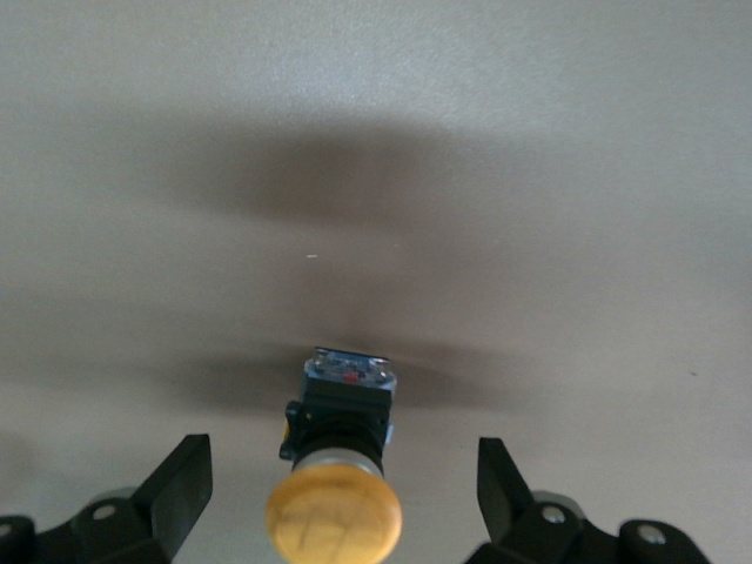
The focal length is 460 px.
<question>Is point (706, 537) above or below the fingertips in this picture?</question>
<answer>below</answer>
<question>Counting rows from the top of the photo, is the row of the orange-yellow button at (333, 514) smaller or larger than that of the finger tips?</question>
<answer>larger</answer>
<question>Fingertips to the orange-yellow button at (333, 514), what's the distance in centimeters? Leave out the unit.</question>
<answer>4.2</answer>
